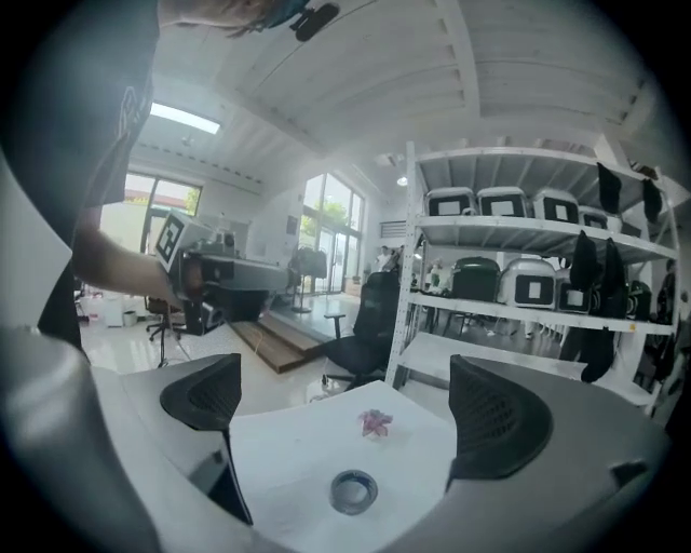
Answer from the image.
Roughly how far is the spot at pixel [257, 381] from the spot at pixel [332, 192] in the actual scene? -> about 5.11 meters
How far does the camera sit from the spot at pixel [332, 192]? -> about 4.80 meters
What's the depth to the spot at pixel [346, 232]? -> about 5.53 meters
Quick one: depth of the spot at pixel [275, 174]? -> about 2.49 meters
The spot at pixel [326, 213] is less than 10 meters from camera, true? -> yes
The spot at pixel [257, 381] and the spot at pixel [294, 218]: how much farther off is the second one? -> about 2.45 meters
